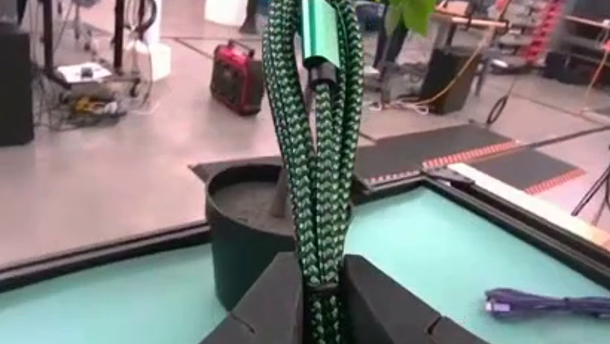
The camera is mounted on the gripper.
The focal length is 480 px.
Prompt: Compute the depth of the surface at (x=67, y=60) in camera coordinates. Use millimetres. Roughly is fine.
Response: 3557

Prompt: I want to know how far the green metal plug seen at (x=316, y=21) is from the camera. Use millimetres. Roughly is fine.
Response: 113

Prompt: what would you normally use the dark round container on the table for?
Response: Holding a potted plant.

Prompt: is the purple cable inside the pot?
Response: No, it's lying on the table.

Prompt: Are the camera and the surface at (x=390, y=261) separated by more than 300 millimeters?
Response: Yes.

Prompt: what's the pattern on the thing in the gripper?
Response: It has a braided weave of dark and light green flecks.

Prompt: Along the viewing direction, how far away is the surface at (x=350, y=23)? Use millimetres. Roughly is fine.
Response: 119

